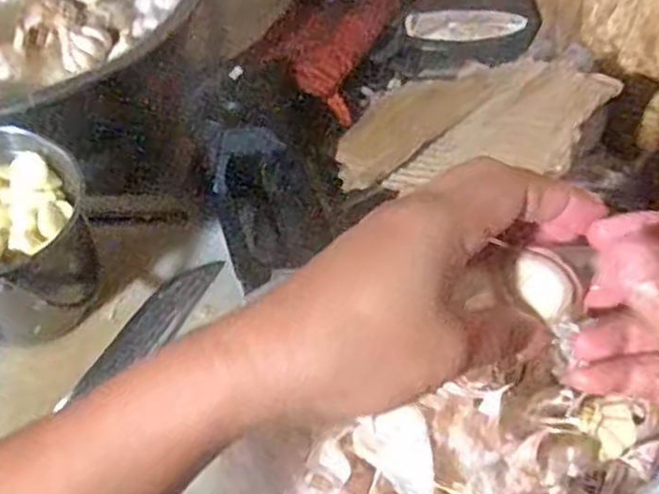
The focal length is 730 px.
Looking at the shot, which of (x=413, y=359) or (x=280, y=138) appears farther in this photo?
(x=280, y=138)

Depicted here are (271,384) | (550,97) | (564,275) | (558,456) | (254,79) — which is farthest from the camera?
(254,79)

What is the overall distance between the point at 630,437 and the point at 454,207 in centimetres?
20.3

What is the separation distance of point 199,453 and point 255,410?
1.01 inches

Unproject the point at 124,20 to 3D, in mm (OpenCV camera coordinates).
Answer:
(-195, -216, 685)

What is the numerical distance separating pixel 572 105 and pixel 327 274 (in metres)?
0.299

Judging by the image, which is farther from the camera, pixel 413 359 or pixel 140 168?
pixel 140 168

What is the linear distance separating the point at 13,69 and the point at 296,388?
535 millimetres

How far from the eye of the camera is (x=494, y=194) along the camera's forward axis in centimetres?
26.1

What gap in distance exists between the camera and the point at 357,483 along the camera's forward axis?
0.379 metres

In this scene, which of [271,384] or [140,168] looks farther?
[140,168]

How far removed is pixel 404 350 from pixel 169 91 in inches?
17.17

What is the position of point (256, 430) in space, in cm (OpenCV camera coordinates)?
(-4.0, 10.1, 39.9)

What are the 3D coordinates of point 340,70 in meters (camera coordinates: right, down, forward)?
(0.009, -0.170, 0.718)

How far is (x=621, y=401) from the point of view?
0.394m

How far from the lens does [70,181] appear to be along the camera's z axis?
55.6 cm

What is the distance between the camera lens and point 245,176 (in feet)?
2.085

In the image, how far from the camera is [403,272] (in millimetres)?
245

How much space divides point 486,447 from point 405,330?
0.140m

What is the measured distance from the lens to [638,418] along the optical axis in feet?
1.278

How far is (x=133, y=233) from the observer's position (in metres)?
0.619

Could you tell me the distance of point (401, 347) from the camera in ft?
0.794

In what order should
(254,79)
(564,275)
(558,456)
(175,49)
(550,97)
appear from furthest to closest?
(254,79)
(175,49)
(550,97)
(558,456)
(564,275)
